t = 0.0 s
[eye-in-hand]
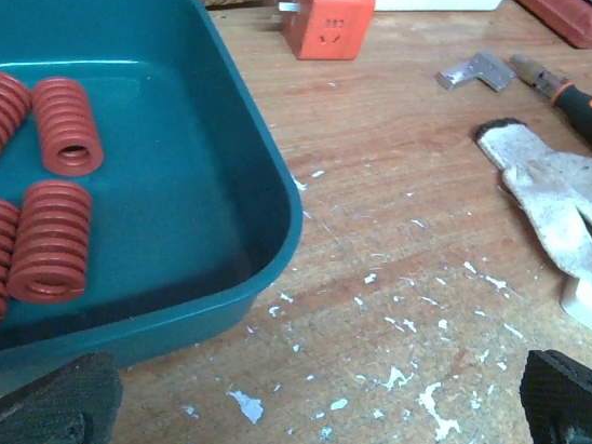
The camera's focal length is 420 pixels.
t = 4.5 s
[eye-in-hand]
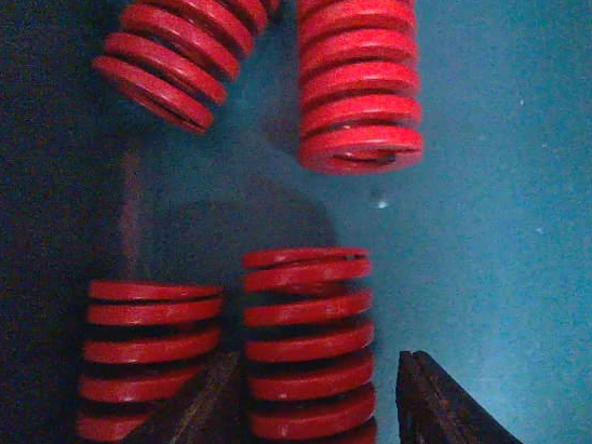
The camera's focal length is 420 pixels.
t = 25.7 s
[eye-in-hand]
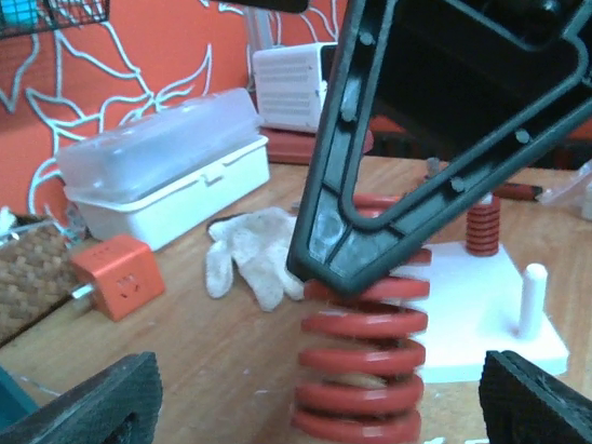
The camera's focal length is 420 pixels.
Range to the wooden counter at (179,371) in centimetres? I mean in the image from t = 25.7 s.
Looks like 34.2 cm.
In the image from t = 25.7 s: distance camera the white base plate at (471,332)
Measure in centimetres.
It's 30.0 cm away.
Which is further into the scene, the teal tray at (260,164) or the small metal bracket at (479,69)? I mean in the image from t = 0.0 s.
The small metal bracket is further.
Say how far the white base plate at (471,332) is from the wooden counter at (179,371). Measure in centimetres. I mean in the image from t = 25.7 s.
22.9 cm
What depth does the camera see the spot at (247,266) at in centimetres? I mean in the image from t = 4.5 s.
It's roughly 9.5 cm from the lens.
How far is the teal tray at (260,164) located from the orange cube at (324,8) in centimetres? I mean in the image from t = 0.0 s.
I'd say 19.7 cm.
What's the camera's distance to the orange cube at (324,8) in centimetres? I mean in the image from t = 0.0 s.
Maybe 33.7 cm.
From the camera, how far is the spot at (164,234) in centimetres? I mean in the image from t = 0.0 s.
I'd say 23.4 cm.
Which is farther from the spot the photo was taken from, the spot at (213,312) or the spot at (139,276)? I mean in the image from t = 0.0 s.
Probably the spot at (139,276).
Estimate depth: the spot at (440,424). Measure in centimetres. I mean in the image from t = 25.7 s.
Somewhere near 25.7 cm.
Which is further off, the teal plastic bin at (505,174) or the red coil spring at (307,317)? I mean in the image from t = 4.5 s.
I think the teal plastic bin.
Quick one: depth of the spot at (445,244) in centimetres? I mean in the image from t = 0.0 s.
That's 27.8 cm.
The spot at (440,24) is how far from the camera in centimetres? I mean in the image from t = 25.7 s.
Looks like 8.7 cm.
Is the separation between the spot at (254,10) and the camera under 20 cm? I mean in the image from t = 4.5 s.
yes
